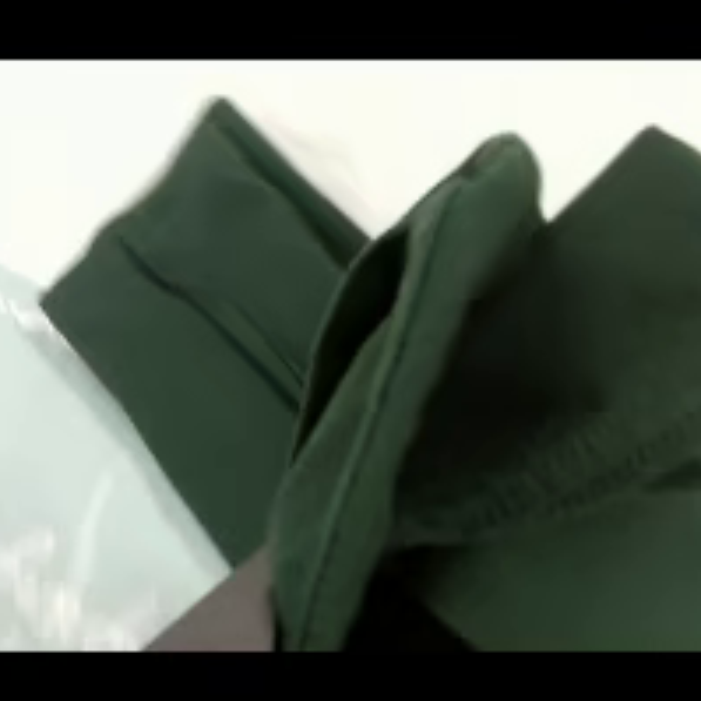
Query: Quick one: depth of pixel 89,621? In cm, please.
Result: 39.3 centimeters
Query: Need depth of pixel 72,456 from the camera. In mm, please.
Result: 413 millimeters
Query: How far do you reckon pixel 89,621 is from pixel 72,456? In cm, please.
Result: 8.5 centimeters
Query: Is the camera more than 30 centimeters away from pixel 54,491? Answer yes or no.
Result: Yes
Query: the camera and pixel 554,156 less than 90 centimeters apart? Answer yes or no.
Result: Yes
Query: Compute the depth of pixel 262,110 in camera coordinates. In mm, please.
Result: 417 millimeters
